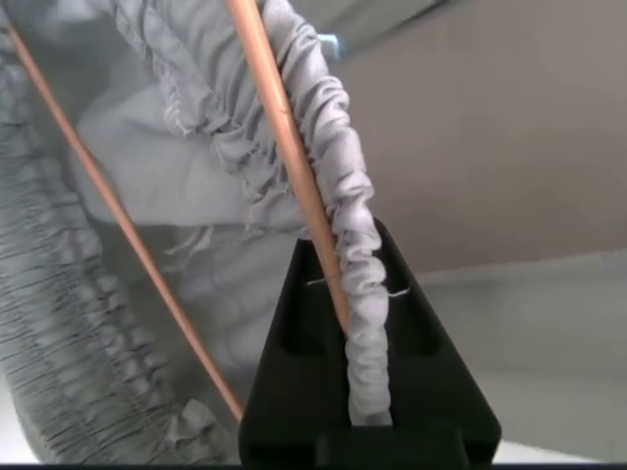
> Pixel (529,393) and pixel (585,222): distance?
(a) 46 cm
(b) 85 cm
(a) 46 cm
> Less than 300 cm between the lens and pixel (401,38)?
(a) Yes
(b) No
(a) Yes
> Camera distance of pixel (572,145)?
(a) 32 cm
(b) 100 cm
(c) 178 cm
(d) 56 cm
(b) 100 cm
> Estimate the camera's range to pixel (478,59).
(a) 250 cm
(b) 116 cm
(b) 116 cm
